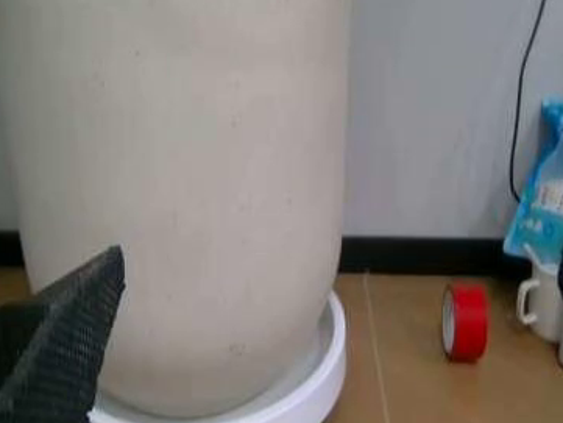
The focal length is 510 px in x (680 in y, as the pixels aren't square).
depth reading for pixel (275, 145): 46 cm
depth reading for pixel (314, 277): 54 cm
depth reading for pixel (325, 108): 50 cm
depth reading for pixel (46, 331): 8 cm
depth reading for pixel (72, 88): 43 cm
depth reading for pixel (35, 172): 47 cm
